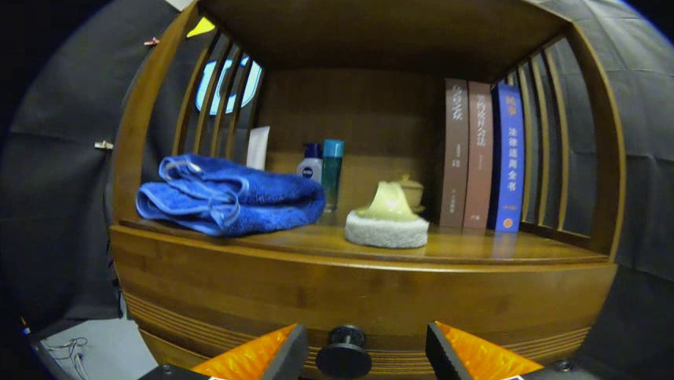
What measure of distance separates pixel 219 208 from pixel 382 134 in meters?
0.40

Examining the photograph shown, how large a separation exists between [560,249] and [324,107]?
51.4 centimetres

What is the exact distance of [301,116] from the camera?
543 millimetres

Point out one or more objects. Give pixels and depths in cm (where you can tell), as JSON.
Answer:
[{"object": "small lidded jar", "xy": [411, 193]}, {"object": "wooden cabinet", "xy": [364, 299], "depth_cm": 16.3}, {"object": "countertop", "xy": [474, 247]}, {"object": "white tube", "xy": [258, 149], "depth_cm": 47.0}, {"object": "folded blue towel", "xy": [226, 195], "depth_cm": 22.3}]

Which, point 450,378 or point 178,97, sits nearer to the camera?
point 450,378

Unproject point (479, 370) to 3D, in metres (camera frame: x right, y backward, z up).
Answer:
(0.055, -0.066, -0.082)

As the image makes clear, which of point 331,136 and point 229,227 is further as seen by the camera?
point 331,136

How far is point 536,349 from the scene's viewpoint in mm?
132

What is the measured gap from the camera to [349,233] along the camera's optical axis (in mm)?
208

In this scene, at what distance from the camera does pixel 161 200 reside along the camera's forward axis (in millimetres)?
215

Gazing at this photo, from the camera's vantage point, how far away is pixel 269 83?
1.821ft

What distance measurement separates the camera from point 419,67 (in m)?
0.48

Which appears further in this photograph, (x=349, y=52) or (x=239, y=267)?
(x=349, y=52)

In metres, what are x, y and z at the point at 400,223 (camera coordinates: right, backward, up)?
(0.049, -0.195, -0.030)

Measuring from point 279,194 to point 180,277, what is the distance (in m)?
0.13

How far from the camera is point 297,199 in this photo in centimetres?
29.0

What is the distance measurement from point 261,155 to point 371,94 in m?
0.27

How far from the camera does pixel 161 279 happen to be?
184 mm
